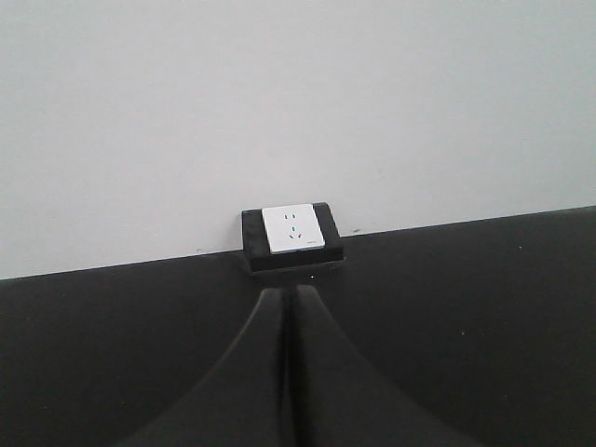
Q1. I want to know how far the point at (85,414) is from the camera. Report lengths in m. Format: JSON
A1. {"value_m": 0.423}

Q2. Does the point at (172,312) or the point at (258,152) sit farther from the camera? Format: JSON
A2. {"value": "point at (258,152)"}

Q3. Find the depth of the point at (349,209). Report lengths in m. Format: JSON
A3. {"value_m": 0.792}

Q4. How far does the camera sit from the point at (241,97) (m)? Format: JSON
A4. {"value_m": 0.685}

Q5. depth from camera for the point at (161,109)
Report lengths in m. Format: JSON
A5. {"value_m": 0.666}

